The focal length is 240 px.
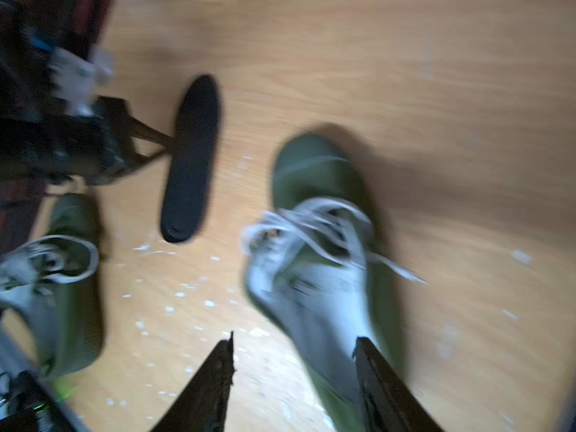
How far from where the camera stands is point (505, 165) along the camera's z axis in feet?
0.70

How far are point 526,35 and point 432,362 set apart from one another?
0.29 metres

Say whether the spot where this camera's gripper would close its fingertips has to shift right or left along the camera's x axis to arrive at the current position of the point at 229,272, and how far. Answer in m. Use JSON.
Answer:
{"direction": "left", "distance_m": 0.073}

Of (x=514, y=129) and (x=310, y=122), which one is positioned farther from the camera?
(x=310, y=122)

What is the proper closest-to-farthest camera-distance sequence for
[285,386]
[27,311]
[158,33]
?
[285,386] < [27,311] < [158,33]

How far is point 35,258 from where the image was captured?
1.117ft

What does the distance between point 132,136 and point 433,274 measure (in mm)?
331

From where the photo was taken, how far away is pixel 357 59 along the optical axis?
0.915 feet

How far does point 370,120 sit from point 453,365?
8.93 inches

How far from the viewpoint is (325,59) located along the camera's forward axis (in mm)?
294

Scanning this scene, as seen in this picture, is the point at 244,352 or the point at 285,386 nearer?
the point at 285,386

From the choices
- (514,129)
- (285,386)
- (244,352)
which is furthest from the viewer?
(244,352)

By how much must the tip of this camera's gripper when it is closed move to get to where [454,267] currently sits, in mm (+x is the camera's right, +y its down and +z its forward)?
(146, -8, 119)

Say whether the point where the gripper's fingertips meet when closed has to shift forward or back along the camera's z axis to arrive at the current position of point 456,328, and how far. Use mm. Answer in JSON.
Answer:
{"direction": "forward", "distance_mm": 112}

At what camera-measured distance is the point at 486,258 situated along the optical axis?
208 mm

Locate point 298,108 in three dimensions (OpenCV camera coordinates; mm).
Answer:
(13, -123, 298)

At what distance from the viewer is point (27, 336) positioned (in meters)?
0.44

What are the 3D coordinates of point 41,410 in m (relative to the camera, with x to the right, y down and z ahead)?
(-0.383, 0.281, 0.373)

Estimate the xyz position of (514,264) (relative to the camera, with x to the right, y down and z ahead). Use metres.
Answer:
(0.185, 0.037, 0.200)

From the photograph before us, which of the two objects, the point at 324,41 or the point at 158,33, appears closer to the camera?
the point at 324,41

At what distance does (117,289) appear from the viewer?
0.37 m

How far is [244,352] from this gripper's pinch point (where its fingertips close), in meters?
0.21

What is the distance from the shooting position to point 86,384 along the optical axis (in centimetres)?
36.7

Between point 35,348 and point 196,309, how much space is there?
0.834 ft

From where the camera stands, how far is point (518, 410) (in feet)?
0.61

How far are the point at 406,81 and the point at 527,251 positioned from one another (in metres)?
0.18

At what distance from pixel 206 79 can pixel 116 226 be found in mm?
264
